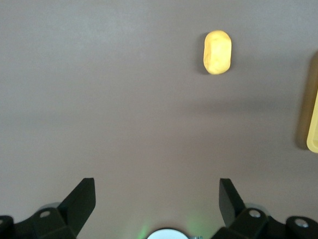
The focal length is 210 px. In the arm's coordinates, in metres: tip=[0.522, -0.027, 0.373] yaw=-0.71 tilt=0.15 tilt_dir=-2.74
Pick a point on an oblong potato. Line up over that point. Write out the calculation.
Oblong potato: at (217, 52)
Going straight down, the gripper lands at: (176, 103)
Error right in the image ≈ 0.090 m
Error up in the image ≈ 0.119 m
Image right, in the arm's axes = (cos(yaw), sin(yaw)) = (cos(-0.71), sin(-0.71)) = (0.758, -0.652)
Image up, in the arm's axes = (-sin(yaw), cos(yaw)) = (0.652, 0.758)
Move = error right × image right + error up × image up = 0.090 × (0.758, -0.652) + 0.119 × (0.652, 0.758) = (0.146, 0.032) m
Target = tip + move = (0.522, -0.027) + (0.146, 0.032) = (0.668, 0.005) m
Length of the move = √(0.146² + 0.032²) = 0.149 m
Lined up before moving (within 0.02 m)? 0.149 ≥ 0.02, so no
